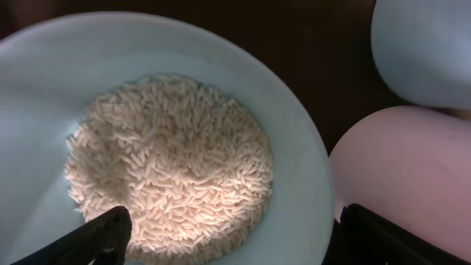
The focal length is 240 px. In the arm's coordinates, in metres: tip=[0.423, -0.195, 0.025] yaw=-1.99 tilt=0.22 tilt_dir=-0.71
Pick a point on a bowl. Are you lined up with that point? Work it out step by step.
Bowl: at (72, 56)
Spot straight below the gripper: (233, 201)
Error right in the image ≈ -0.050 m
Error up in the image ≈ 0.060 m
Image right, in the arm's axes = (cos(yaw), sin(yaw)) = (cos(-1.99), sin(-1.99)) = (-0.407, -0.913)
Image up, in the arm's axes = (-sin(yaw), cos(yaw)) = (0.913, -0.407)
Move = error right * image right + error up * image up = -0.050 * (-0.407, -0.913) + 0.060 * (0.913, -0.407) = (0.075, 0.021) m
Target = tip + move = (0.423, -0.195) + (0.075, 0.021) = (0.498, -0.174) m
Length of the move = sqrt(0.075^2 + 0.021^2) = 0.078 m
Lined up (within 0.02 m)? 0.078 >= 0.02, so no
